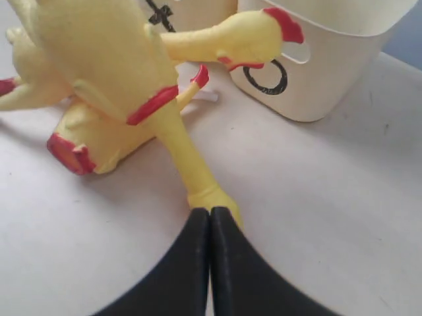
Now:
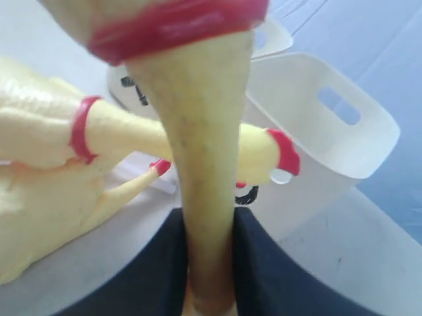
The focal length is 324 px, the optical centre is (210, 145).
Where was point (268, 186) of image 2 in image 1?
[292, 68]
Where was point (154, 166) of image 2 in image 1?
[194, 81]
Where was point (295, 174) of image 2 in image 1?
[301, 42]
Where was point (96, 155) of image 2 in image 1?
hidden
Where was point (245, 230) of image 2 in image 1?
on the gripper
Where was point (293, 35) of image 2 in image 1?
out of view
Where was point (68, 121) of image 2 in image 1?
hidden
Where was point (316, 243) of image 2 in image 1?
[361, 116]
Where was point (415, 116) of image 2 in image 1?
out of view
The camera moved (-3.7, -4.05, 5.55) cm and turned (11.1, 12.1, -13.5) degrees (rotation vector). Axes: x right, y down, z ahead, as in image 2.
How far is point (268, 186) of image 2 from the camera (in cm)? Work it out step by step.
Same point in image 1: (292, 68)
Lens distortion: small
Without the rotation = (292, 68) rotated by (-11.1, -12.1, 13.5) degrees = (229, 145)
Shift in y = 145 − 186 = -41 px
Pixels from centre = 145 − 145 = 0 px
Depth = (focal length × move down − pixels from centre × move ahead) ÷ shift = (324 × (-4.05) − 0 × 5.55) ÷ (-41) = (-1312.2 − 0) ÷ (-41) = -1312.2 ÷ (-41) = 32.0 cm
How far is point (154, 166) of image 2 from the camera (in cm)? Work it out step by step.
Same point in image 1: (194, 81)
Lens distortion: small
Without the rotation = (194, 81) rotated by (-11.1, -12.1, 13.5) degrees = (133, 133)
Shift in y = 133 − 166 = -33 px
Pixels from centre = 133 − 145 = -12 px
Depth = (focal length × move down − pixels from centre × move ahead) ÷ shift = (324 × (-4.05) − (-12) × 5.55) ÷ (-33) = (-1312.2 − (-66.6)) ÷ (-33) = -1245.6 ÷ (-33) = 37.7 cm
